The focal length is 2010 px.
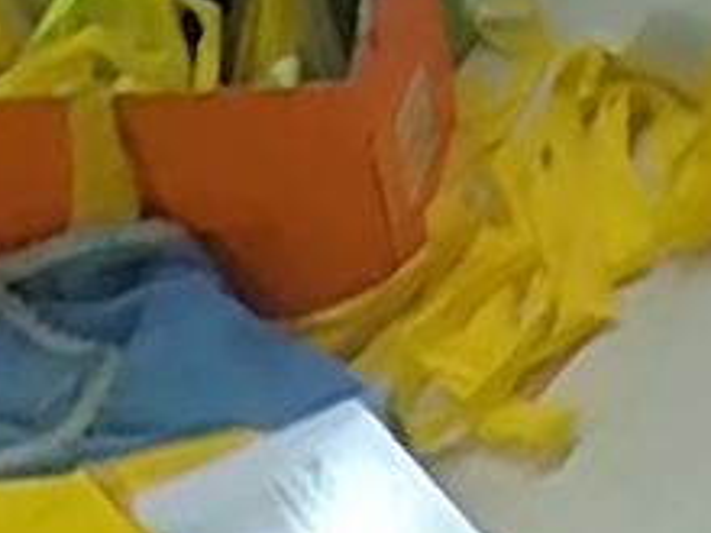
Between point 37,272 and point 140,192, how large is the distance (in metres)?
0.061

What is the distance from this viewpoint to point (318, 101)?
742mm

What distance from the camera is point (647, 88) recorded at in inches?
33.95

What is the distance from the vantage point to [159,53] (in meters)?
0.843

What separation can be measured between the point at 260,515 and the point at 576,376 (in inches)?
5.65

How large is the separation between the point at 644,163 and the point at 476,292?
0.099 meters

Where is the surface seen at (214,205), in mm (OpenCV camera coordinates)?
(-54, -24, 783)

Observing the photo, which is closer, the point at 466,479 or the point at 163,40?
the point at 466,479

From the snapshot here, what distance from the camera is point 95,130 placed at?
767 millimetres

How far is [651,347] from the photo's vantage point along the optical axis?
770mm

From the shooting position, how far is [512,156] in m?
0.869

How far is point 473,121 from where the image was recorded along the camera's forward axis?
929 millimetres

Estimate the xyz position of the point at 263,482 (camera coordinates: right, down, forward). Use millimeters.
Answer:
(-32, 77, 716)

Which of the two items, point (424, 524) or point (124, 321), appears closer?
point (424, 524)

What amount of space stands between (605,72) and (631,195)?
9.3cm

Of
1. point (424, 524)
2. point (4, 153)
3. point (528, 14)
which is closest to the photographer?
point (424, 524)

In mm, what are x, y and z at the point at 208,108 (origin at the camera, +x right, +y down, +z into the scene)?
(-54, -59, 755)

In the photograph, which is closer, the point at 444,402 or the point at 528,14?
the point at 444,402

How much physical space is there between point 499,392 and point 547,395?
0.023 metres

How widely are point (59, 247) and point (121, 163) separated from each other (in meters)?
0.056

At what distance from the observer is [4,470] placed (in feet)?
2.452

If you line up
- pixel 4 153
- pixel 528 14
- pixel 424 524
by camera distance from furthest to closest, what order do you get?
pixel 528 14, pixel 4 153, pixel 424 524

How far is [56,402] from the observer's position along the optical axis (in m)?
0.783
